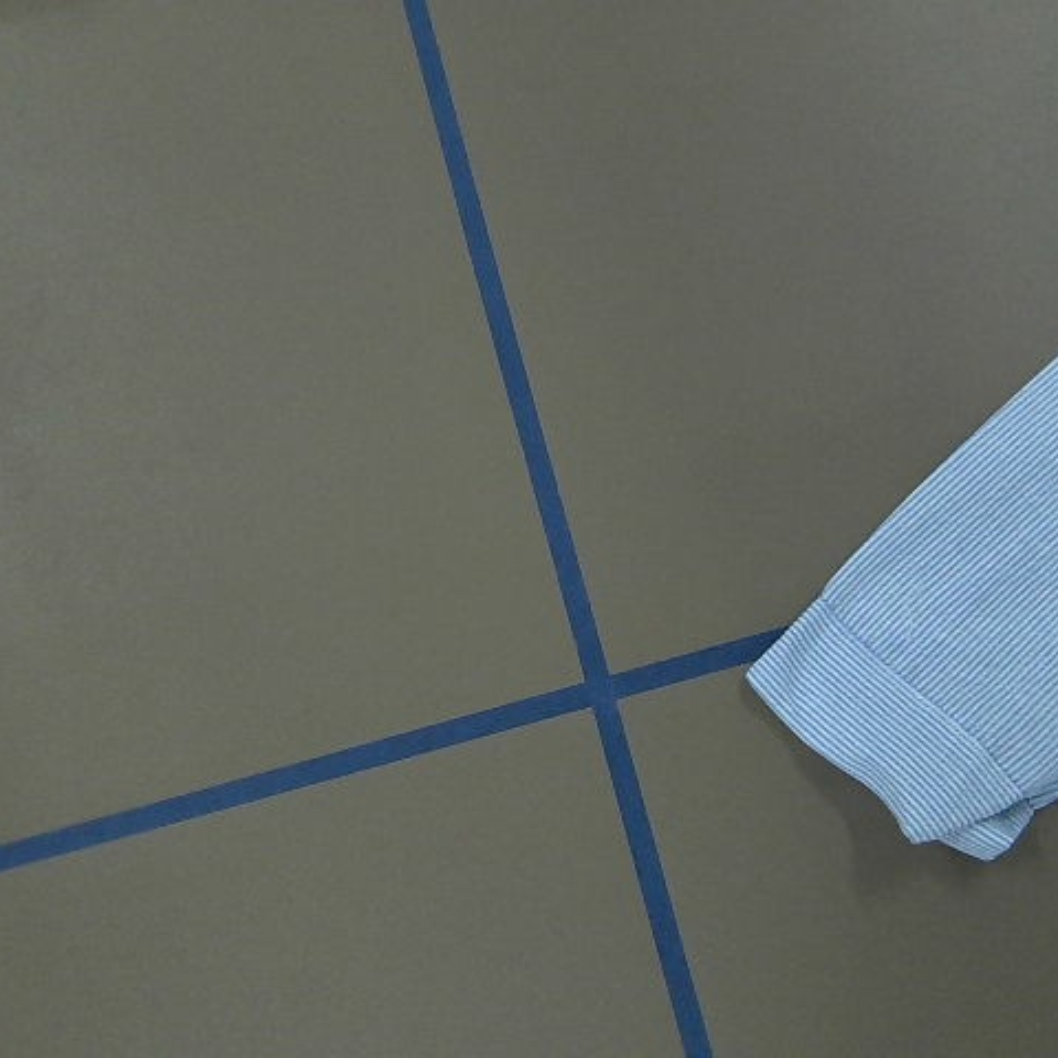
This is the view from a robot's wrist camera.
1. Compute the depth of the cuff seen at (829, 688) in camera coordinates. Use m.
0.40 meters
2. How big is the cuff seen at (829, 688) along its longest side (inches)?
4 inches
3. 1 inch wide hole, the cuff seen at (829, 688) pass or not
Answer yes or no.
No
